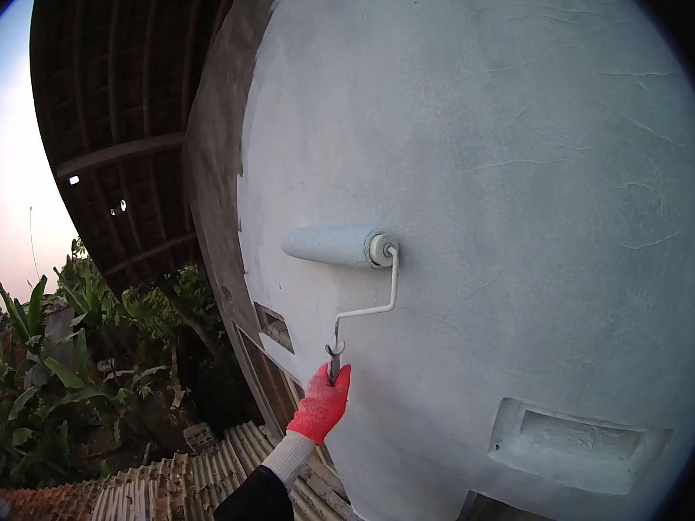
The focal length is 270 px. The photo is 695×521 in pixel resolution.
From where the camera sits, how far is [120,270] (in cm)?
215.0

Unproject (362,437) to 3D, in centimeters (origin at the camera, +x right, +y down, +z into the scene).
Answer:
(4.9, 45.1, 57.2)

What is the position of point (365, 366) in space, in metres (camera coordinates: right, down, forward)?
(0.034, 0.191, 0.459)

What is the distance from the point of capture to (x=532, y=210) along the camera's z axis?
7.39 inches

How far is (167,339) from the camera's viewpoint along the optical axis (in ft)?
11.987

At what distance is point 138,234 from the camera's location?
2005 mm

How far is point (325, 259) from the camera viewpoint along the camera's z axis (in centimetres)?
37.3

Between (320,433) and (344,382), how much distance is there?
0.303 feet

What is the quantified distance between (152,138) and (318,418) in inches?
82.28

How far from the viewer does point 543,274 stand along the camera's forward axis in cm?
19.2

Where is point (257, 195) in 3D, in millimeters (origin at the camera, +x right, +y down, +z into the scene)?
(-227, -166, 636)

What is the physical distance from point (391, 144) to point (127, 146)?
2121 millimetres

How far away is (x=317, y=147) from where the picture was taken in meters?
0.397

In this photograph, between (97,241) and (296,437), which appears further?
(97,241)

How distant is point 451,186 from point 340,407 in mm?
349

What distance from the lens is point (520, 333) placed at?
0.221 m

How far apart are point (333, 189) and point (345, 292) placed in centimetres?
17.1

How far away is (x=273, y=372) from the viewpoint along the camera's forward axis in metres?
1.537

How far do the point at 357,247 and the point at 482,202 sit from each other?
0.151 m

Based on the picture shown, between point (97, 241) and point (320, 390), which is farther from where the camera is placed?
point (97, 241)
